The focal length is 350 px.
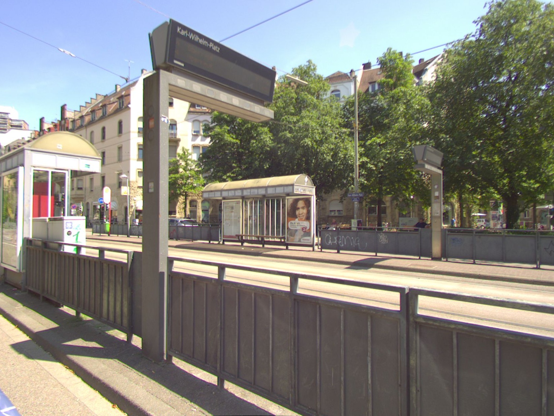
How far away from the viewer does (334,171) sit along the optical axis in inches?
943

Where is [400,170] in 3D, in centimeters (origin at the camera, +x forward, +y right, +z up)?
(2441, 847, 253)

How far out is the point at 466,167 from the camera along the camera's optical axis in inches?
694

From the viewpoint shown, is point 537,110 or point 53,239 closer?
point 53,239

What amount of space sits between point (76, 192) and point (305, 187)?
4937cm

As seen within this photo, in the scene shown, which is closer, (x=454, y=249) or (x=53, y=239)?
(x=53, y=239)

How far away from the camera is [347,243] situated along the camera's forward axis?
12673 millimetres

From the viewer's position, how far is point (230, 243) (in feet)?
53.7

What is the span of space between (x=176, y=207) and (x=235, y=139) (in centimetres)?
1893

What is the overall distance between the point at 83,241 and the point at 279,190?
27.7ft

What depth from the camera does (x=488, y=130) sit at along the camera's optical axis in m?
18.0

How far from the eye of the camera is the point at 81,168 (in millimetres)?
6770

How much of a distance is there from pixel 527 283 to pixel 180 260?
9.62 metres

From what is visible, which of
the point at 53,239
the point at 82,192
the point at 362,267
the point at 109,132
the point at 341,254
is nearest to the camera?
the point at 53,239

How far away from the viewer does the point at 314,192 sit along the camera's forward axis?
13559 millimetres

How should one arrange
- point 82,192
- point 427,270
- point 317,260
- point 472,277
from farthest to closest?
point 82,192 > point 317,260 > point 427,270 > point 472,277

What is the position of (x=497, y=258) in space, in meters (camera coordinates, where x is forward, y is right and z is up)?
(9.90, 6.01, -1.33)

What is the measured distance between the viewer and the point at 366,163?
960 inches

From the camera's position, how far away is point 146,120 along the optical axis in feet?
10.7

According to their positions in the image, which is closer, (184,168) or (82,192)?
(184,168)

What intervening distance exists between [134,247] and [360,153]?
16995mm

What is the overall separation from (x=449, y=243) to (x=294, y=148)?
47.9 feet

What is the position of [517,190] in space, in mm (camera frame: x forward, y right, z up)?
(19585, 12945, 914)
